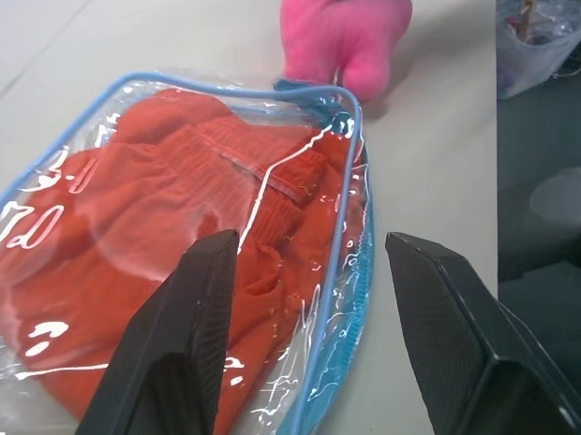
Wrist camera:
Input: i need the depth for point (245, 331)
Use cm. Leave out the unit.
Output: 17.6
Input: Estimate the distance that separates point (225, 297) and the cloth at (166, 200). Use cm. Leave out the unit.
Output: 15.1
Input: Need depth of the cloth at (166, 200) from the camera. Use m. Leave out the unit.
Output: 0.220
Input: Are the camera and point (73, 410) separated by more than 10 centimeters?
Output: yes
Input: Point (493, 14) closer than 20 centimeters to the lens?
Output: no
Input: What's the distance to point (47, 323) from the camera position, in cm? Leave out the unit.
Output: 18.9
